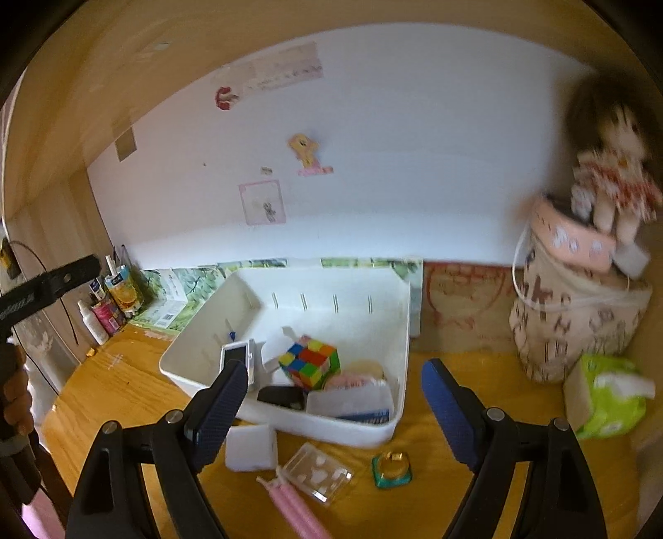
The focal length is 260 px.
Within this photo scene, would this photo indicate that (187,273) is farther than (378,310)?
Yes

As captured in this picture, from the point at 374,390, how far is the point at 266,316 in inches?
11.13

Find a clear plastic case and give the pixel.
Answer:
[317, 471]

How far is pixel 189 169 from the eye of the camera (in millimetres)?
350

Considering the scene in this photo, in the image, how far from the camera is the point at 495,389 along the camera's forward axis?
277mm

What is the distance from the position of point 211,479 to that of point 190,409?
0.269 metres

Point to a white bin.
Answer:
(404, 344)

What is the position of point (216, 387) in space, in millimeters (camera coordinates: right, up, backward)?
(-46, -36, -86)

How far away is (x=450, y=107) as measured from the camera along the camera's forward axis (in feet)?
0.735

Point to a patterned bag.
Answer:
(576, 315)

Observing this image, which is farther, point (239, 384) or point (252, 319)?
point (252, 319)

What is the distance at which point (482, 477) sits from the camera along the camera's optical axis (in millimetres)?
44

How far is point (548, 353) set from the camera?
0.230 m

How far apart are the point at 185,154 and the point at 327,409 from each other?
1.451ft

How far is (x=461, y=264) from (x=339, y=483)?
33.4cm

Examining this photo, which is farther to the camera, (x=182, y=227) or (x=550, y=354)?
(x=182, y=227)

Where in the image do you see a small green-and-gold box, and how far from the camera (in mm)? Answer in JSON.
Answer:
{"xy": [392, 464], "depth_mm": 198}

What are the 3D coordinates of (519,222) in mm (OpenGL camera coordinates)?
(260, 101, -283)

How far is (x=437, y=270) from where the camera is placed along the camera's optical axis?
364 mm

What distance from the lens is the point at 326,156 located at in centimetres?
30.3

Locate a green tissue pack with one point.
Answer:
(609,398)

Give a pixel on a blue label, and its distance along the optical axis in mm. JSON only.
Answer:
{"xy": [376, 416], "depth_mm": 231}

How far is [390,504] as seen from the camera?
193mm
